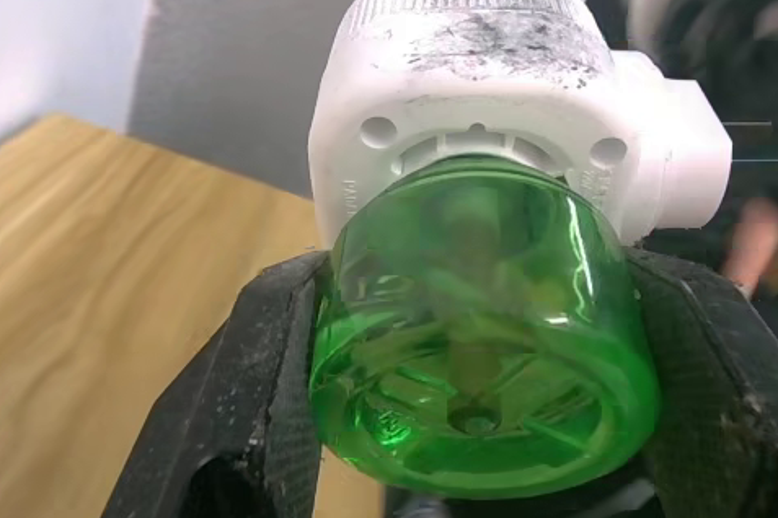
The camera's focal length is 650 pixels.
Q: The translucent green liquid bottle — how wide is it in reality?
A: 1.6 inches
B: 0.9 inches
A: A
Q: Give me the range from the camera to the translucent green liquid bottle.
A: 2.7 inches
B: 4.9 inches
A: A
